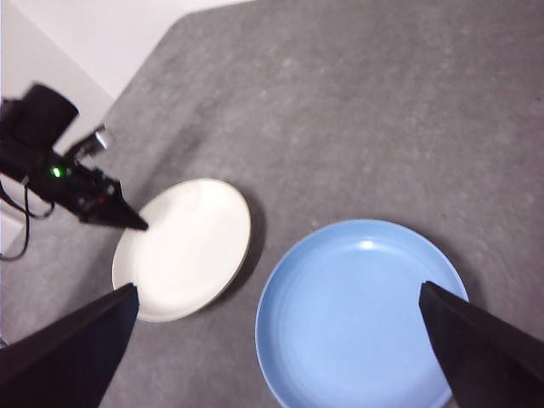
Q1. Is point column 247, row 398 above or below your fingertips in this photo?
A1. below

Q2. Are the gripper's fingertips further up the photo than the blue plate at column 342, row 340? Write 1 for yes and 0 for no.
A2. 1

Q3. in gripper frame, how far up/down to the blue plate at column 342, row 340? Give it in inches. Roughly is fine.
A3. 7 down

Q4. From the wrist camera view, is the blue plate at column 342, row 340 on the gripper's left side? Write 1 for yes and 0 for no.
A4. 0

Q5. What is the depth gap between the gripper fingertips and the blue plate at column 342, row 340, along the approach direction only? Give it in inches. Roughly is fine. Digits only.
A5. 8

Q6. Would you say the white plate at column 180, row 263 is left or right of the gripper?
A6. left

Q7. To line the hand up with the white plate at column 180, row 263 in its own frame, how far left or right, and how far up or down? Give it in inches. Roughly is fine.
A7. 5 left, 7 down

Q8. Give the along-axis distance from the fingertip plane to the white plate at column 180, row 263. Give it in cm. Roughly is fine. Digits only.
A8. 34

